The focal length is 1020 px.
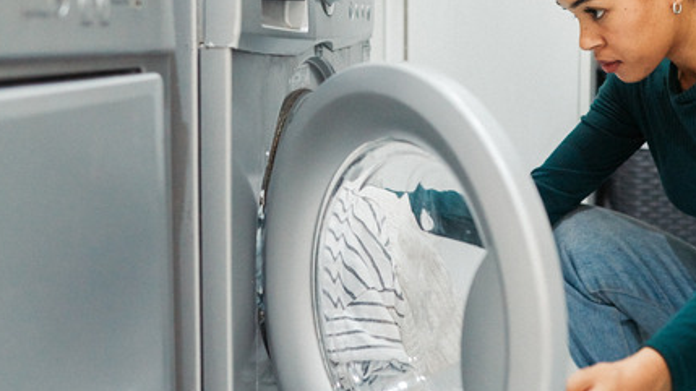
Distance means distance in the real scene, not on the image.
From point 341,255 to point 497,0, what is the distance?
1000mm

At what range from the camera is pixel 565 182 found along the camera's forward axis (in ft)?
4.64

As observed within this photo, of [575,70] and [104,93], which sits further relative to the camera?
[575,70]

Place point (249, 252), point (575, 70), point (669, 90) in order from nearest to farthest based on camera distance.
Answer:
point (249, 252) → point (669, 90) → point (575, 70)

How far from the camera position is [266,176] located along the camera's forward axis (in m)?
1.14

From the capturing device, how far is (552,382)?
0.78 meters

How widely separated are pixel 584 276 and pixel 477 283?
0.48 metres

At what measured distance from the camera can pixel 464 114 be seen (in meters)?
0.83

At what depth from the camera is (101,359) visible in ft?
2.75

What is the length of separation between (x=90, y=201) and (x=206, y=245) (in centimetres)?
23

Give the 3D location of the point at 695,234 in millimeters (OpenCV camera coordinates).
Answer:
(761, 87, 2189)

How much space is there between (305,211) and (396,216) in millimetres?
116

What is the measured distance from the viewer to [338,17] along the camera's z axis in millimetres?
1259

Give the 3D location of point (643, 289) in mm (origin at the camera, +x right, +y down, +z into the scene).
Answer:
(392, 126, 1333)

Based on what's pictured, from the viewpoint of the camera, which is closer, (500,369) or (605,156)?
(500,369)

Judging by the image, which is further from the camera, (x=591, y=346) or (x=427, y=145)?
(x=591, y=346)

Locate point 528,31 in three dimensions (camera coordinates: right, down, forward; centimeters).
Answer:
(36, -33, 200)

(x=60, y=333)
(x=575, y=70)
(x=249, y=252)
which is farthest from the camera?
(x=575, y=70)

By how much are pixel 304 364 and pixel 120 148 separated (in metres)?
0.37

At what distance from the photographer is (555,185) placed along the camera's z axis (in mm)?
1416

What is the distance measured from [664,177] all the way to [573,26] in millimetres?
669

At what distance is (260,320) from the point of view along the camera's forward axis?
1131 mm

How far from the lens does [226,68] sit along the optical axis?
99 cm
